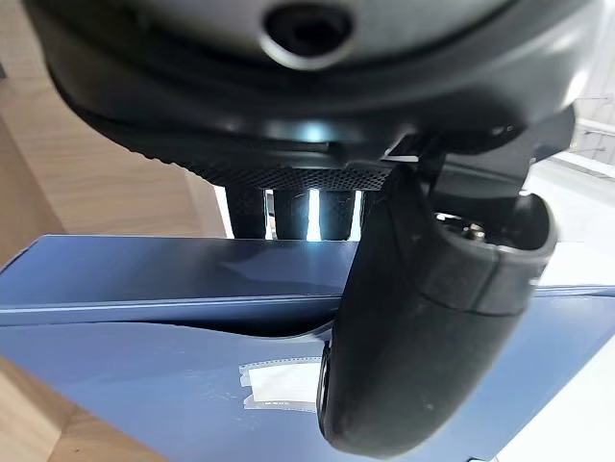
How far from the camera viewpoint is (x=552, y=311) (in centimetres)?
10.8

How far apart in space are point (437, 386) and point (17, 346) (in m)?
0.12

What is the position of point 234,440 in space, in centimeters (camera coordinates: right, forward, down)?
(-4.3, 14.4, 9.7)

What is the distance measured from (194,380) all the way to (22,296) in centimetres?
5.9

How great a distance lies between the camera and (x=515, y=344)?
0.385 feet

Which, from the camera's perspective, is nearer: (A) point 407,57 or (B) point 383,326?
(A) point 407,57

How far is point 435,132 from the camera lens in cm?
5.5

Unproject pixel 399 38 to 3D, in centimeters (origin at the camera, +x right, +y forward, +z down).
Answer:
(1.1, 4.3, -3.0)

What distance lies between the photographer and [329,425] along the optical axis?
3.54 inches

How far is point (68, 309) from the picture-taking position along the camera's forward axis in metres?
0.08

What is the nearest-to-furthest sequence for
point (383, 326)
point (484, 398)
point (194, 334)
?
point (383, 326) < point (194, 334) < point (484, 398)

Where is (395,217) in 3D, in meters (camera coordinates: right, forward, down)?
(0.016, 0.062, -0.005)

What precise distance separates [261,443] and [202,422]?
0.04 m

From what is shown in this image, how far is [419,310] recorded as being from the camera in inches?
2.35

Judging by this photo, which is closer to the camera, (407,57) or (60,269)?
(407,57)

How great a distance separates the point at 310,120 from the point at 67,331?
0.10m

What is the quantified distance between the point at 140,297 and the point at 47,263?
0.04 m

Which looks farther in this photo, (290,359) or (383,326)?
(290,359)

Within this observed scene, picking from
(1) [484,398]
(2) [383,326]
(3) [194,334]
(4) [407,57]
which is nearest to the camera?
(4) [407,57]

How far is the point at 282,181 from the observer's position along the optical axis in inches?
3.62

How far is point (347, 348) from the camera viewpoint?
3.07 inches

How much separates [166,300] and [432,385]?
7.7 centimetres

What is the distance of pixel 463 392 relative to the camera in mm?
69
